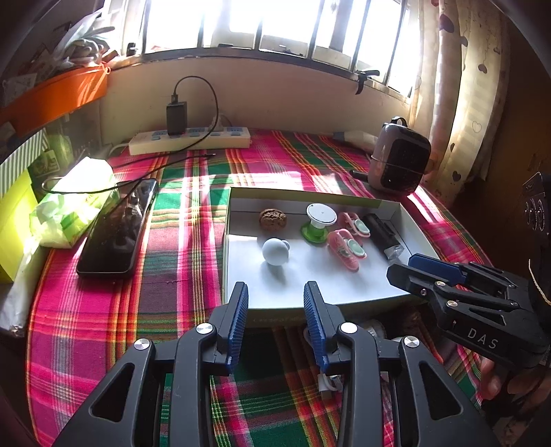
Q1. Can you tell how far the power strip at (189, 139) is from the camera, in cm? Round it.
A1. 36

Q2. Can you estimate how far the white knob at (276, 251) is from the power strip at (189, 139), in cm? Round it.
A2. 31

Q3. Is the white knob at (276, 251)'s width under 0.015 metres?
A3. nope

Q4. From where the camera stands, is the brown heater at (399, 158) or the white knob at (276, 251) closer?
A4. white knob

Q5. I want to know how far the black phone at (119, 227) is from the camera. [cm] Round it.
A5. 20

